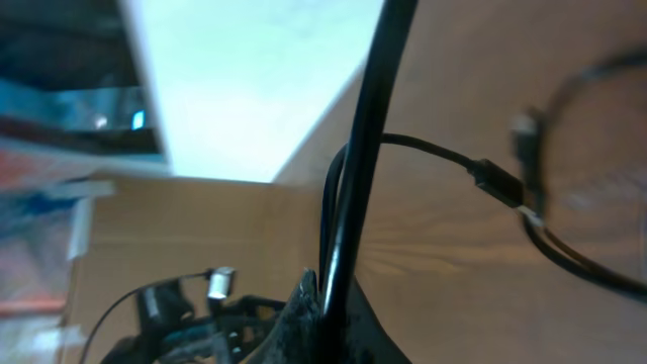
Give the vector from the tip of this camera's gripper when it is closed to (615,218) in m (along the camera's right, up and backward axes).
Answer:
(0.187, 0.011, -0.111)

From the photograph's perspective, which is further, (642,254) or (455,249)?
(455,249)

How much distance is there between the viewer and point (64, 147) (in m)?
0.918

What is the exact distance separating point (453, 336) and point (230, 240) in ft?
3.175

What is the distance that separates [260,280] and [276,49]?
2.894 ft

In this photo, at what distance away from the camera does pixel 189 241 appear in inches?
44.30

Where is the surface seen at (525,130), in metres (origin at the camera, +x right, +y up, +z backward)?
(0.171, 0.041, -0.271)

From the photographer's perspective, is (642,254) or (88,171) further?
(88,171)

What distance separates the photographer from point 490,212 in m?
0.297

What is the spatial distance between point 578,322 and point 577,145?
12.2 centimetres

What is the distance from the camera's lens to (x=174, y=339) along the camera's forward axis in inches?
19.47

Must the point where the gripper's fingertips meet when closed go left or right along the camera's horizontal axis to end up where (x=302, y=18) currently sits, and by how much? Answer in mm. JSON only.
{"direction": "left", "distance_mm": 25}

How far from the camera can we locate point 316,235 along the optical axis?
2.401 ft

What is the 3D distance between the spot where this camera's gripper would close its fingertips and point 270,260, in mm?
1125

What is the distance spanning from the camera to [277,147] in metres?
0.915

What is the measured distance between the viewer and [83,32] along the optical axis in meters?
0.585

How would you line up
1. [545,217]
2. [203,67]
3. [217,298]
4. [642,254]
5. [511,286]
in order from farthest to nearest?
[203,67]
[217,298]
[511,286]
[545,217]
[642,254]

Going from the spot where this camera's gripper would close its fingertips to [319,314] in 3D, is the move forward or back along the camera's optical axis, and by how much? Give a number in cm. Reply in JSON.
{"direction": "back", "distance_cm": 2.7}

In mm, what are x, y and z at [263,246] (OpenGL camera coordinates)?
(-211, -243, -1213)

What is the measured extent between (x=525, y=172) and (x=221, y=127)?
683 mm

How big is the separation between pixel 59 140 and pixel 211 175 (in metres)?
0.441

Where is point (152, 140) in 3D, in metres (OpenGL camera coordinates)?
(-0.496, 0.119, -0.962)

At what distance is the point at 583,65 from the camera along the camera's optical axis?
23.2cm

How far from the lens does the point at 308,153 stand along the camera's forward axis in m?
0.846

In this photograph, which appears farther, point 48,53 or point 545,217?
point 48,53

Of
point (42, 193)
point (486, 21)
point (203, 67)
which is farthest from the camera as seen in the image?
point (42, 193)

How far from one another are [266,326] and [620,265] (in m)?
0.416
